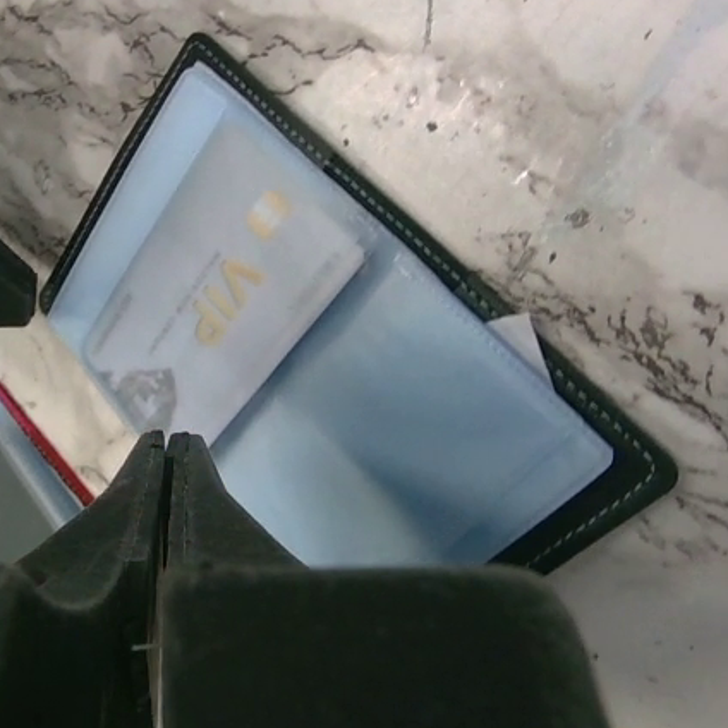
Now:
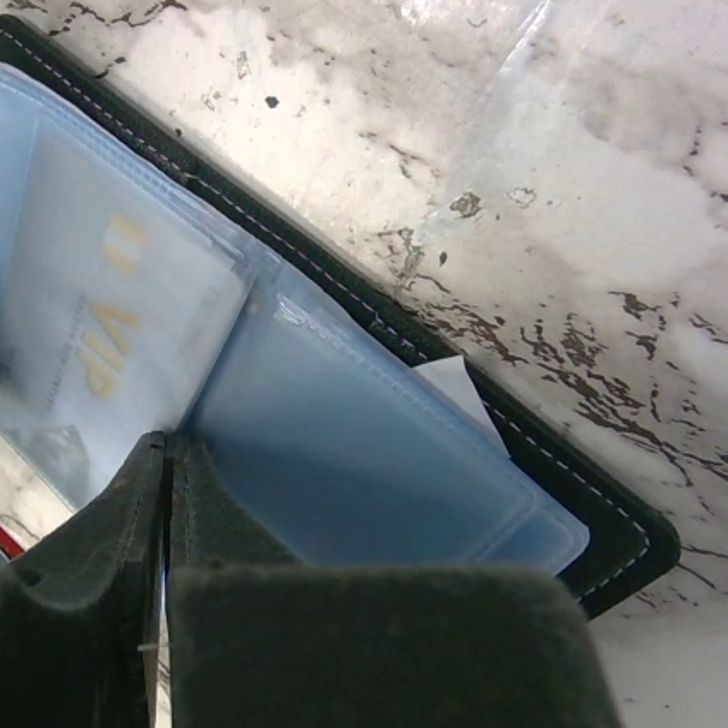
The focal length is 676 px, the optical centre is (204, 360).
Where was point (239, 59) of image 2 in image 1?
[410, 92]
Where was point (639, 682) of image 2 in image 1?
[670, 626]
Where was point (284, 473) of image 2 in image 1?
[387, 423]
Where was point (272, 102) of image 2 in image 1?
[431, 127]
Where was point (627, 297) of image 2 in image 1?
[696, 297]
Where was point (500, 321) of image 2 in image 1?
[592, 310]
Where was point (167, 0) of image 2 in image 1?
[359, 43]
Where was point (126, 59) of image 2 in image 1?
[312, 82]
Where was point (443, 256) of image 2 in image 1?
[553, 256]
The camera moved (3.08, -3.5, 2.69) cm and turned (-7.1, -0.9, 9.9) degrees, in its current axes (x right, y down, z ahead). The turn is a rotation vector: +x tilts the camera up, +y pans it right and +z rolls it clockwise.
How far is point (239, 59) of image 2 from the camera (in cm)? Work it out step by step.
Match in image 1: (410, 92)
Lens distortion: small
Corrected for the turn = (410, 92) rotated by (7.1, 0.9, -9.9) degrees = (375, -47)
Shift in x = 375 - 239 = 136 px
Pixels from centre = 375 - 204 = 171 px
Depth = (focal length * move right - pixels from centre * move ahead) / shift = (676 * 3.08 - 171 * 2.69) / 136 = (2082.08 - 459.99) / 136 = 1622.09 / 136 = 11.9 cm
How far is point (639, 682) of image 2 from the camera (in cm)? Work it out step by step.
Match in image 1: (670, 626)
Lens distortion: too large to triangulate
Depth ~ 11.4 cm
